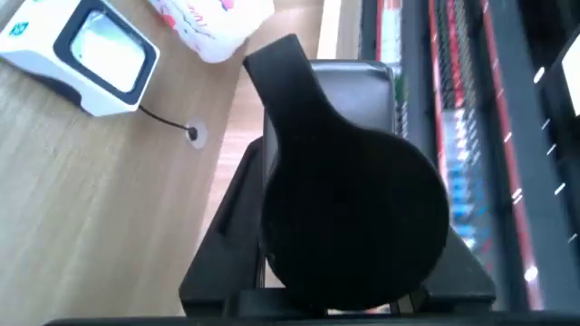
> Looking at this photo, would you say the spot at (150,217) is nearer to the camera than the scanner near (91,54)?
no
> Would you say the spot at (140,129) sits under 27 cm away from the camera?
no
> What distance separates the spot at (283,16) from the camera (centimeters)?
68.4 cm
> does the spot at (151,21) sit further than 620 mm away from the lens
no
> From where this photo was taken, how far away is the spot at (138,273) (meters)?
0.405 m
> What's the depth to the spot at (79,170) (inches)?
13.0 in
